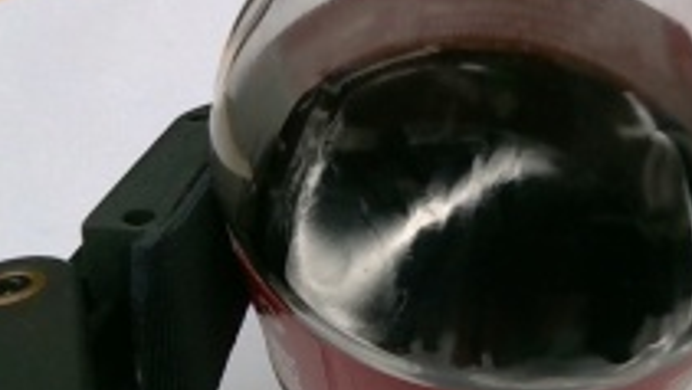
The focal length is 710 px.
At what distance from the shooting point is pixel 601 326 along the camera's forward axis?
0.068m

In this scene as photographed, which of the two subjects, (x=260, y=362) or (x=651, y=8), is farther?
(x=260, y=362)

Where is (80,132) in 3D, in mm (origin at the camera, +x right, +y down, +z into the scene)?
(-94, -23, 265)

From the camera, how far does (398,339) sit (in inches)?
2.81

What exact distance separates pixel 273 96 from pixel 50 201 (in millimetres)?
194

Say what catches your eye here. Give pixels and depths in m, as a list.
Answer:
- cola bottle (506, 240): 0.067 m

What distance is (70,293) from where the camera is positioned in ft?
0.241

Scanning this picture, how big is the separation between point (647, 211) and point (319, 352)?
0.037m

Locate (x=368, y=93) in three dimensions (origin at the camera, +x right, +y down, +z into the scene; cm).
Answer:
(0.2, -1.0, 7.0)

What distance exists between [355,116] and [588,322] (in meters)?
0.030

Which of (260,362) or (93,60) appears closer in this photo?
(260,362)

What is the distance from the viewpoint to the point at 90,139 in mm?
263

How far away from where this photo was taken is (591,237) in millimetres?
66

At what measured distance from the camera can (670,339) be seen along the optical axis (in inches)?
2.76

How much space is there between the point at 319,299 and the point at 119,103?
0.219 metres

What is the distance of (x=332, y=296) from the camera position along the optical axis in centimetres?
7.3

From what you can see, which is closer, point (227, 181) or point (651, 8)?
point (651, 8)

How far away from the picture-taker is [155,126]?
0.873 ft
